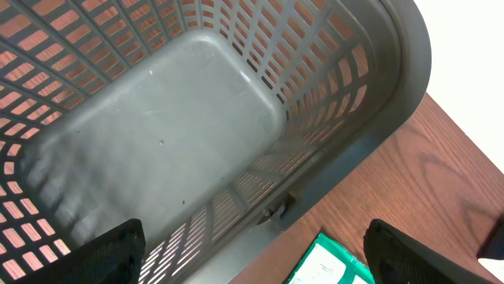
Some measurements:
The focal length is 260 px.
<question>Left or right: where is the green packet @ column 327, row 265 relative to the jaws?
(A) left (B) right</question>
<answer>B</answer>
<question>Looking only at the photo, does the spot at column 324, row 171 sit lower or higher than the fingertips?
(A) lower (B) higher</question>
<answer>B</answer>
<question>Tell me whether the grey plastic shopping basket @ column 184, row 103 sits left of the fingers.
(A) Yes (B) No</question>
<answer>A</answer>
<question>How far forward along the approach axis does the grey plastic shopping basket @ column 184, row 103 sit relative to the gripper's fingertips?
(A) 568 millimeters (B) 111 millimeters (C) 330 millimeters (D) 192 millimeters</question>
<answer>C</answer>
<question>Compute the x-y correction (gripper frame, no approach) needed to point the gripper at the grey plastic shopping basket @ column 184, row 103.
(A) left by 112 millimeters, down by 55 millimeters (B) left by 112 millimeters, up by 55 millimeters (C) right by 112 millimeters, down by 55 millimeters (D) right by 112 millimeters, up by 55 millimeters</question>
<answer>A</answer>
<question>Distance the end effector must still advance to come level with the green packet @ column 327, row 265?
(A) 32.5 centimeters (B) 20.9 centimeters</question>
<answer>B</answer>
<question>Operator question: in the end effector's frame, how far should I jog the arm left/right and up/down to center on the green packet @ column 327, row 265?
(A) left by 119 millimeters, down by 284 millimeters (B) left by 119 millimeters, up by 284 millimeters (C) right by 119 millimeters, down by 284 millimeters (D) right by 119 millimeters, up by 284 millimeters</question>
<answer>C</answer>
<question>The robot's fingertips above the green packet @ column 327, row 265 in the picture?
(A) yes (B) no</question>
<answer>A</answer>
